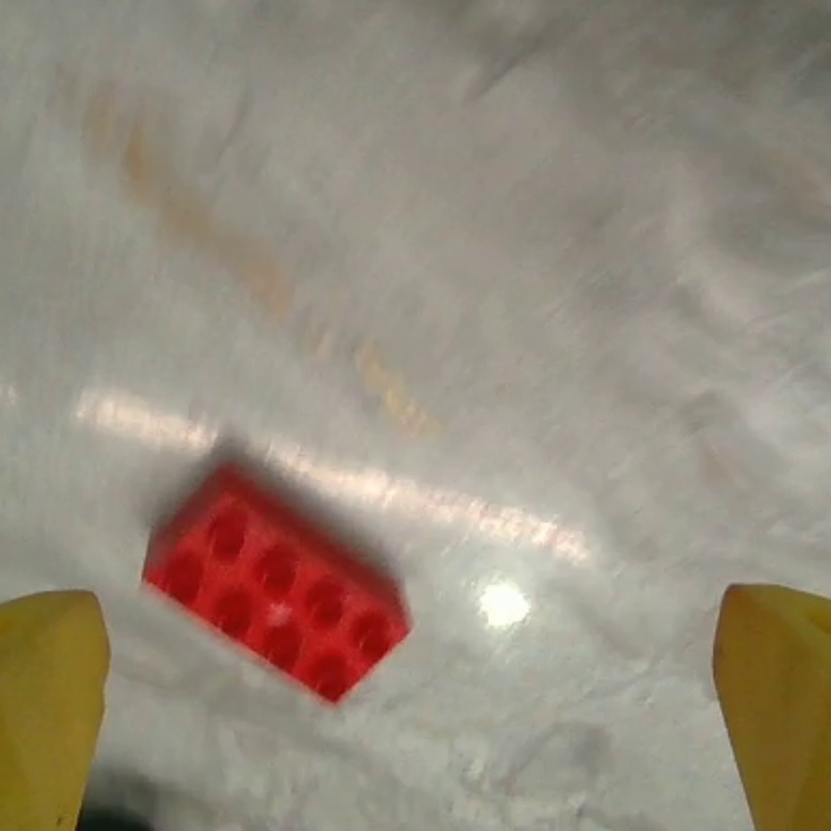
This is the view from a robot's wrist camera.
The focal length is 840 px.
At full length, the small red plastic brick measures close to 64 mm.
The span of the small red plastic brick from edge to edge is 35 mm.
